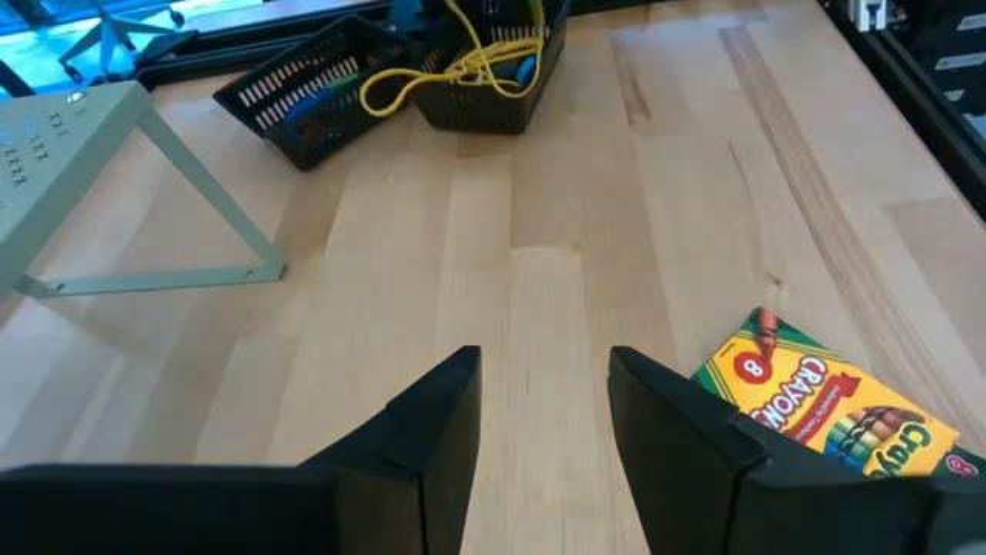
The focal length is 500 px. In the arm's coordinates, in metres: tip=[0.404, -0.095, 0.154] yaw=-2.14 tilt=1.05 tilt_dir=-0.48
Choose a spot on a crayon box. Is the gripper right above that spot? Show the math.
Crayon box: at (803, 392)
Going straight down, the gripper lands at: (574, 540)
Offset right in the image ~ 0.118 m
Offset up in the image ~ 0.058 m
Image right, in the arm's axes = (cos(yaw), sin(yaw)) = (cos(-2.14), sin(-2.14)) = (-0.539, -0.842)
Image up, in the arm's axes = (-sin(yaw), cos(yaw)) = (0.842, -0.539)
Move = offset right * image right + offset up * image up = 0.118 * (-0.539, -0.842) + 0.058 * (0.842, -0.539) = (-0.015, -0.131) m
Target = tip + move = (0.404, -0.095) + (-0.015, -0.131) = (0.389, -0.226) m
Length of the move = sqrt((-0.015)**2 + (-0.131)**2) = 0.132 m
Lined up (within 0.02 m)? 0.132 >= 0.02, so no
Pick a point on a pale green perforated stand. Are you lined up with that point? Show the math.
Pale green perforated stand: at (63, 130)
Going straight down, the gripper lands at: (574, 540)
Offset right in the image ~ -0.216 m
Offset up in the image ~ 0.149 m
Image right, in the arm's axes = (cos(yaw), sin(yaw)) = (cos(-2.14), sin(-2.14)) = (-0.539, -0.842)
Image up, in the arm's axes = (-sin(yaw), cos(yaw)) = (0.842, -0.539)
Move = offset right * image right + offset up * image up = -0.216 * (-0.539, -0.842) + 0.149 * (0.842, -0.539) = (0.242, 0.102) m
Target = tip + move = (0.404, -0.095) + (0.242, 0.102) = (0.646, 0.007) m
Length of the move = sqrt(0.242**2 + 0.102**2) = 0.263 m
Lined up (within 0.02 m)? 0.263 >= 0.02, so no
